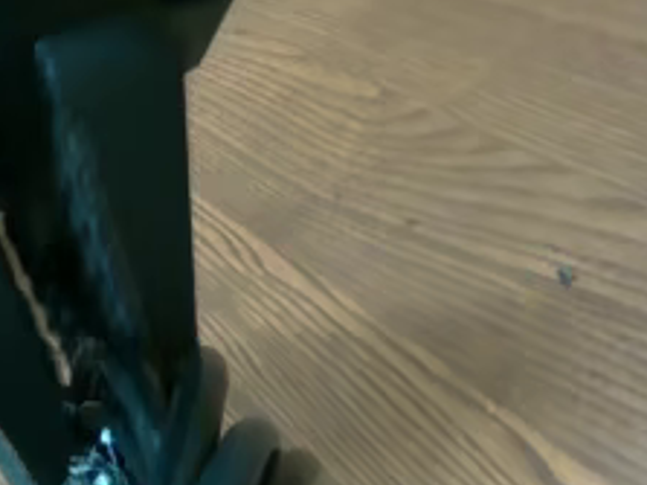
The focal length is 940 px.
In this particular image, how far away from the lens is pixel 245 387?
1.588 feet

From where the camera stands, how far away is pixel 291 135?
593 mm

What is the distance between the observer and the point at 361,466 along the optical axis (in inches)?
17.04

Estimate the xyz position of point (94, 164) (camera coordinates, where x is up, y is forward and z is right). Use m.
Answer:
(0.010, 0.120, -0.030)

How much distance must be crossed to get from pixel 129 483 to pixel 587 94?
46.8 cm

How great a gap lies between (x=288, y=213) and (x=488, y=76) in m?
0.14

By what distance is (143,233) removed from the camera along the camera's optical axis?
12.2cm

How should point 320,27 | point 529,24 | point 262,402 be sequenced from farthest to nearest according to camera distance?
1. point 320,27
2. point 529,24
3. point 262,402

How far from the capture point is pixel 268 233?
0.55 meters

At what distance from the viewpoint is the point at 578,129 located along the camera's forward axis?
1.661 ft

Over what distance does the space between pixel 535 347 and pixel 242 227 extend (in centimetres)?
19.5

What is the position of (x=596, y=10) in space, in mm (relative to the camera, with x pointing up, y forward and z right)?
(132, 555, 152)

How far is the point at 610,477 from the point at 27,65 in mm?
328

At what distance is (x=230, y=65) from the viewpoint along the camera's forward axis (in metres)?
0.67

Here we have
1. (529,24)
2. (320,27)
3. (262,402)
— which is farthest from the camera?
(320,27)

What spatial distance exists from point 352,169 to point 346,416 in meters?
0.16

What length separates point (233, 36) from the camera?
2.255ft

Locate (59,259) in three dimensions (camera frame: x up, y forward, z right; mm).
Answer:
(-3, 135, -39)

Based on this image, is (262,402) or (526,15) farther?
(526,15)

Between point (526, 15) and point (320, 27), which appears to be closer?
point (526, 15)

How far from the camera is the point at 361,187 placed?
542 mm

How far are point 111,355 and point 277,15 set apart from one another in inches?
23.10
